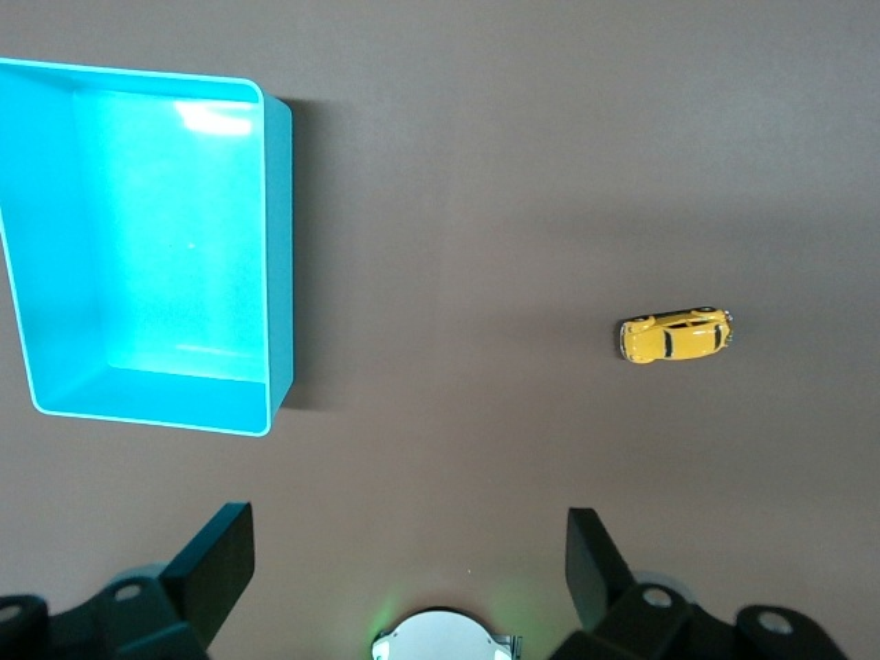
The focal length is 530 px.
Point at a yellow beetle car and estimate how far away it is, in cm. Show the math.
Location: (701, 330)
Endpoints: (621, 344), (732, 327)
Size in the image = sqrt((732 - 621)^2 + (344 - 327)^2) = 112 px
True size: about 11.2 cm
Depth = focal length * true size / size in the image = 530 * 11.2 / 112 = 53.0 cm
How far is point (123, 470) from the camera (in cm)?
66.1
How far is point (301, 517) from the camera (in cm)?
67.0
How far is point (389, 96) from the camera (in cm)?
51.0
